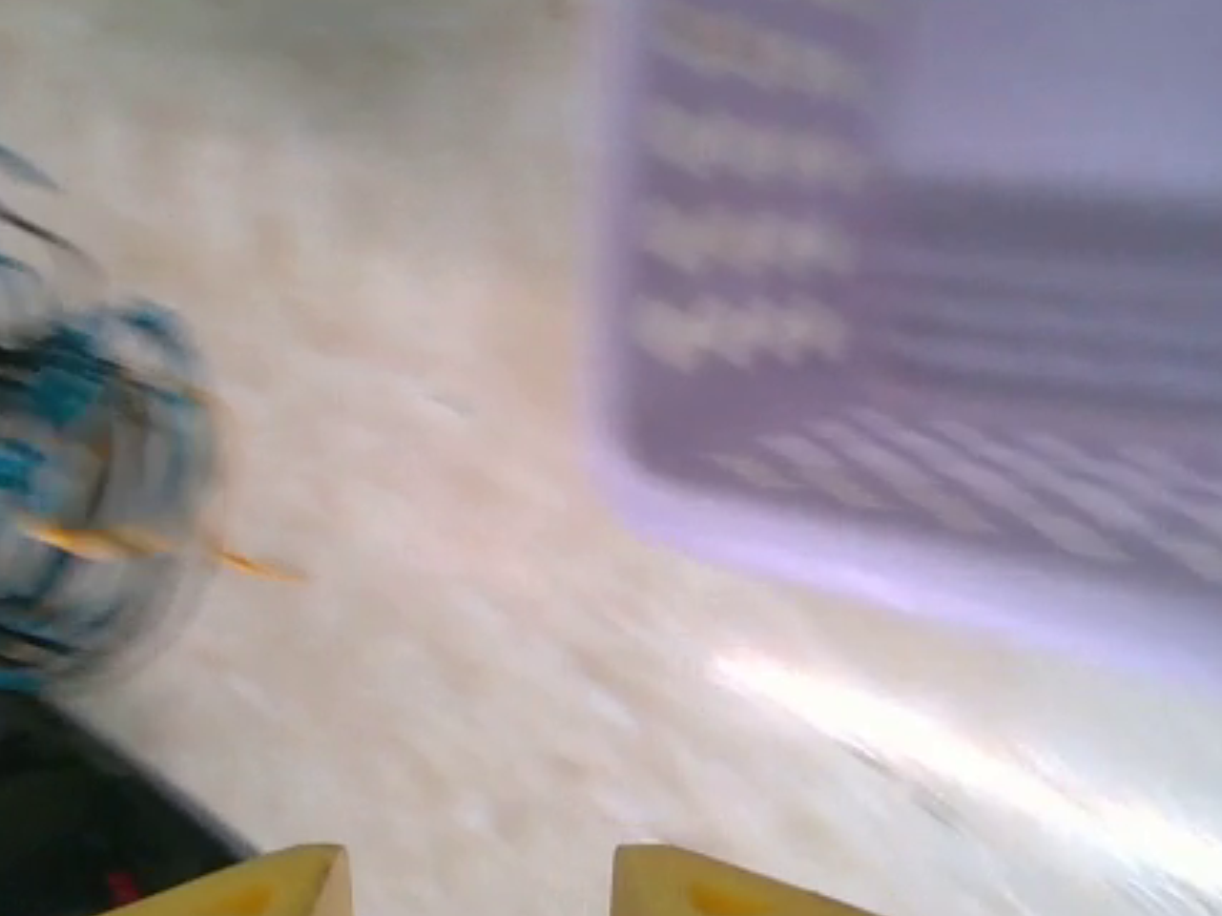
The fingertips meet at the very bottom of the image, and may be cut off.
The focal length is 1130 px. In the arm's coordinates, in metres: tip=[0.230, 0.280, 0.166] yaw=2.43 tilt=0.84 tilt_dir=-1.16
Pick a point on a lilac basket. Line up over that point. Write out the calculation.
Lilac basket: at (994, 319)
Going straight down, the gripper lands at: (1083, 593)
Error right in the picture ≈ -0.018 m
Error up in the picture ≈ 0.050 m
Picture right, in the arm's axes = (cos(yaw), sin(yaw)) = (cos(2.43), sin(2.43)) = (-0.757, 0.653)
Picture up, in the arm's axes = (-sin(yaw), cos(yaw)) = (-0.653, -0.757)
Move = error right × picture right + error up × picture up = -0.018 × (-0.757, 0.653) + 0.050 × (-0.653, -0.757) = (-0.019, -0.050) m
New position = tip + move = (0.230, 0.280) + (-0.019, -0.050) = (0.211, 0.230) m
Length of the move = √((-0.019)² + (-0.050)²) = 0.053 m
Lined up before the move (within 0.02 m)? 0.053 ≥ 0.02, so no
